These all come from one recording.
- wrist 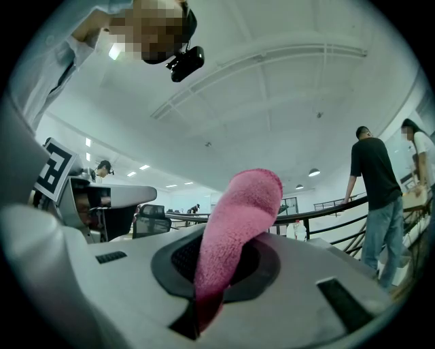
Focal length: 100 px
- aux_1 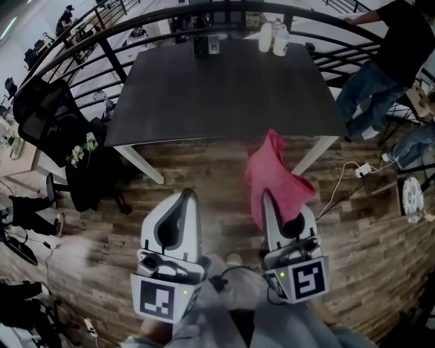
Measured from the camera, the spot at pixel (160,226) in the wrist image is 4 feet away.
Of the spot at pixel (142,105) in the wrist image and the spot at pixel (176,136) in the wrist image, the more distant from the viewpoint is the spot at pixel (176,136) in the wrist image.
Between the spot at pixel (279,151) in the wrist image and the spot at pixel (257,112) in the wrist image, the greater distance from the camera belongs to the spot at pixel (279,151) in the wrist image.
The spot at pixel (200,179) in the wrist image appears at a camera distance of 14 feet.
